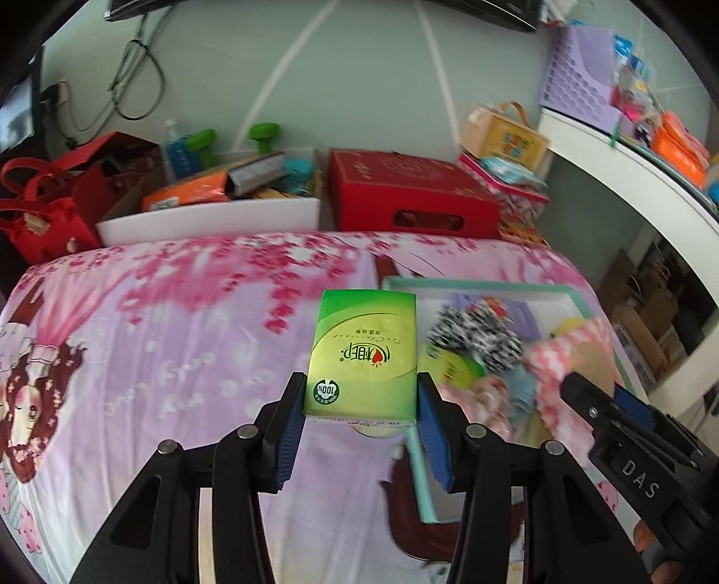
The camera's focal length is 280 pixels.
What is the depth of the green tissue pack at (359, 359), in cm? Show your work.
Real span ≈ 4.6 cm
Edge pixels: (310, 359), (416, 361)
Span in pixels = sqrt((416 - 310)^2 + (361 - 359)^2) = 106 px
Distance = focal length * real span / span in pixels = 280 * 4.6 / 106 = 12.2 cm
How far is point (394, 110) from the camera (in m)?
0.542
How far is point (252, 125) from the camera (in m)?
0.489
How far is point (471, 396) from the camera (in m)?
0.179
